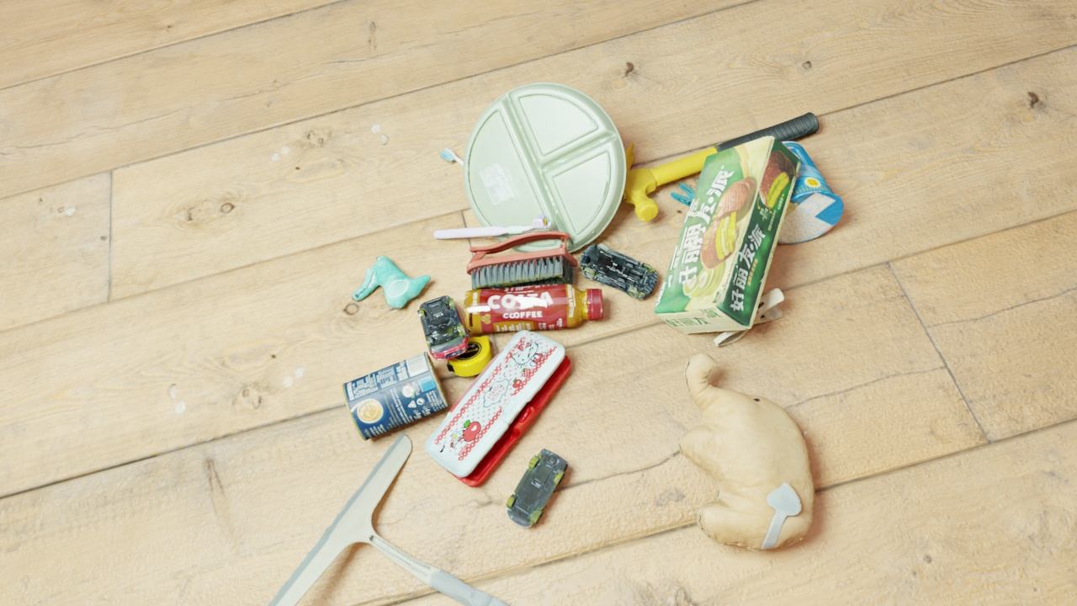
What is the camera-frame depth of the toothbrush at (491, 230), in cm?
103.0
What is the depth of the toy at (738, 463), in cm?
86.4
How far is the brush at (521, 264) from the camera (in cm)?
100.8
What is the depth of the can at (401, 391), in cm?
93.9
